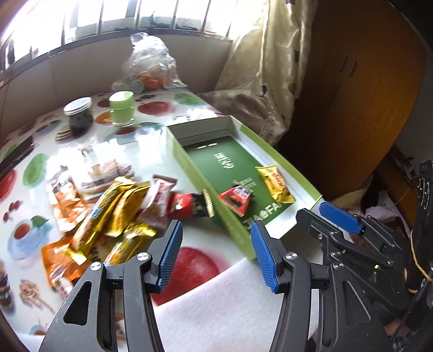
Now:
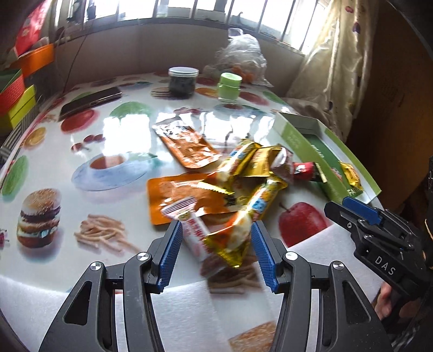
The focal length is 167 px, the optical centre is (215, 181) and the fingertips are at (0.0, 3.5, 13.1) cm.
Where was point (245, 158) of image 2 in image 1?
[105, 211]
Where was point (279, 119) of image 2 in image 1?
[167, 135]
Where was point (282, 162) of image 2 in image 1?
[149, 204]
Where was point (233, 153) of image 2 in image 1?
[92, 209]
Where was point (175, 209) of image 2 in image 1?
[55, 276]
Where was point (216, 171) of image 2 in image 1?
[74, 237]
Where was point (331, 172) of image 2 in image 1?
[224, 199]
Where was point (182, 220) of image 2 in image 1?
[57, 287]
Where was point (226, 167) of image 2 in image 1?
[80, 232]
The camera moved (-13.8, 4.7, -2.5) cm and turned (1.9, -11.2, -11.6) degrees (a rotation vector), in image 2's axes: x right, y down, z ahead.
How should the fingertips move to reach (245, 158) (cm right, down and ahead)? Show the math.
Match in image 1: (105, 211)
Lens distortion: too large to triangulate
Estimated depth ≈ 20.7 cm
Right of the camera = (x − centre x) × depth ÷ focal length = (245 − 215) × 20.7 ÷ 167 = 3.7 cm
Down from the camera = (y − centre y) × depth ÷ focal length = (158 − 181) × 20.7 ÷ 167 = -2.9 cm
Offset = (right, down, depth) − fingertips = (3.7, -2.9, 20.7) − (0.0, 3.5, 13.1) = (3.7, -6.4, 7.6) cm
Is that point where the fingertips would close? no
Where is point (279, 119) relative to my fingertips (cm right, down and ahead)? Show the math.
Match in image 1: (167, 135)
Lens distortion: too large to triangulate
Estimated depth ≈ 29.9 cm
Right of the camera ≈ 12.8 cm
Down from the camera ≈ -12.5 cm
Offset = (right, down, depth) − fingertips = (12.8, -12.5, 29.9) − (0.0, 3.5, 13.1) = (12.8, -16.0, 16.8) cm
Is that point where the fingertips would close? no
